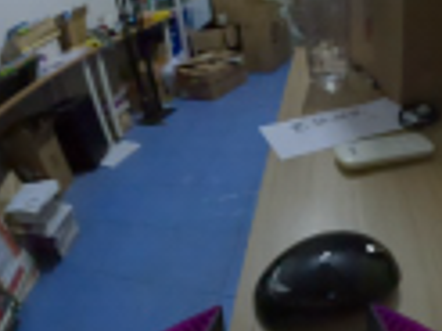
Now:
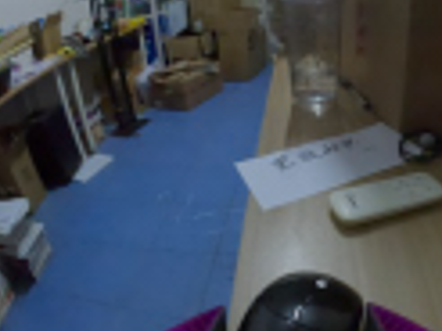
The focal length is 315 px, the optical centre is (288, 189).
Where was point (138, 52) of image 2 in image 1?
[163, 44]
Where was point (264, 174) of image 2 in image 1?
[282, 135]
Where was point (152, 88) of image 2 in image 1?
[178, 78]
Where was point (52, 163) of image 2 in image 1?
[79, 150]
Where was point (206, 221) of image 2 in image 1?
[231, 202]
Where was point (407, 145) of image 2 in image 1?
[406, 115]
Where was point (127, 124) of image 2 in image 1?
[153, 113]
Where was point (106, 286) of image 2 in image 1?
[132, 262]
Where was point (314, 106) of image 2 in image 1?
[328, 85]
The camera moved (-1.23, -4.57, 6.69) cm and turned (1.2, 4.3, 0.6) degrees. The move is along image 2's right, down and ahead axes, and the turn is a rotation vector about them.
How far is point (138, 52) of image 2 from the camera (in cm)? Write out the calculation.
In image 1: (163, 44)
Lens distortion: too large to triangulate
Depth ≈ 247.9 cm
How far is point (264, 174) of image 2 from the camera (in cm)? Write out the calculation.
In image 1: (282, 135)
Lens distortion: small
Without the rotation = (282, 135) rotated by (-1.2, -4.3, -0.6) degrees = (258, 142)
Disparity in y = 142 − 174 = -32 px
Pixels from centre = 142 − 189 = -47 px
Depth = (focal length × move down − pixels from centre × move ahead) ÷ disparity = (315 × (-4.57) − (-47) × 6.69) ÷ (-32) = (-1439.55 − (-314.43)) ÷ (-32) = -1125.12 ÷ (-32) = 35.2 cm
